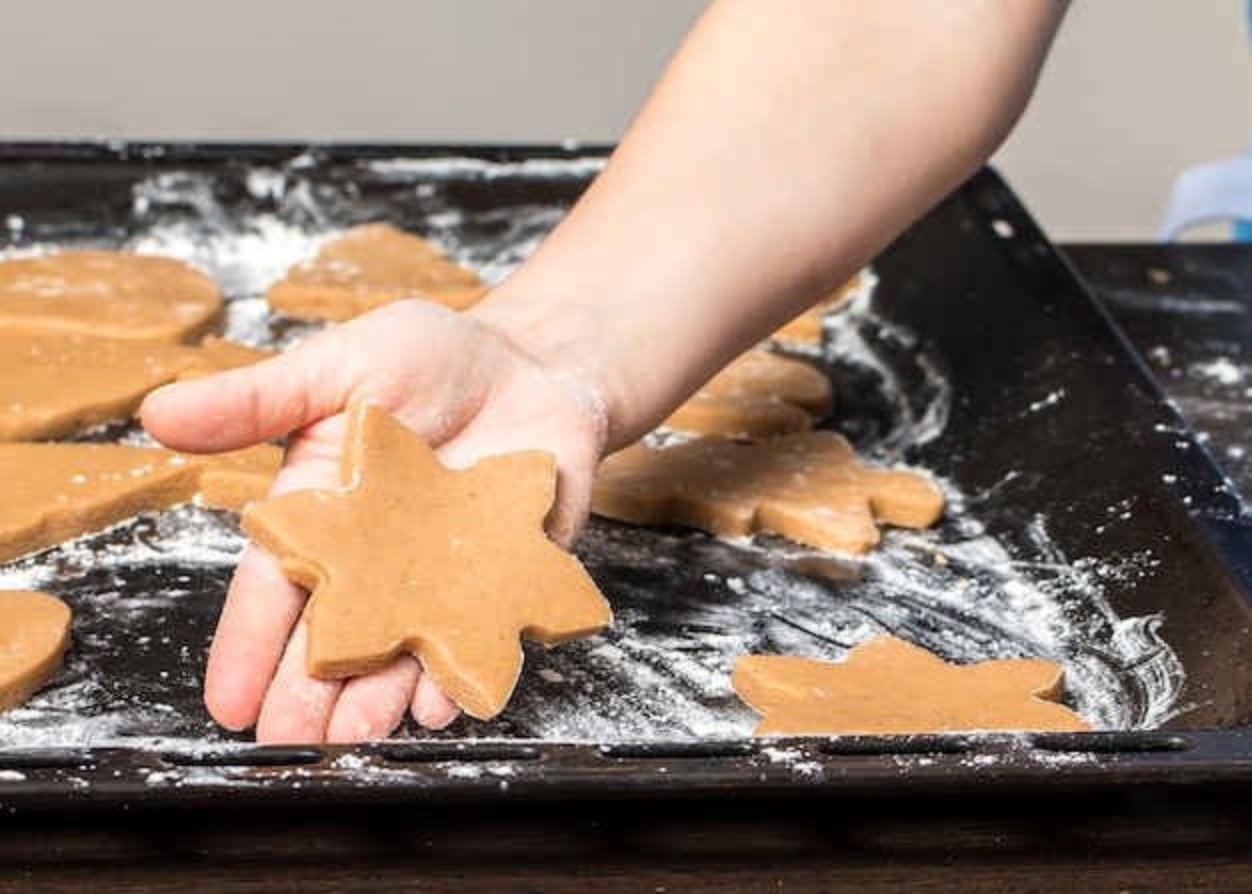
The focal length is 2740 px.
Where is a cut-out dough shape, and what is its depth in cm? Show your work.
Position in the image: (431, 563)
Edges: (255, 503), (603, 627)
Size in pixels = sqrt((603 - 255)^2 + (627 - 503)^2) = 369 px
True size ≈ 10.0 cm
Distance = focal length * true size / size in pixels = 2740 * 10.0 / 369 = 74.3 cm
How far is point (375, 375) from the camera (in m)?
0.765
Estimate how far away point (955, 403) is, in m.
1.008
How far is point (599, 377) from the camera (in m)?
0.806
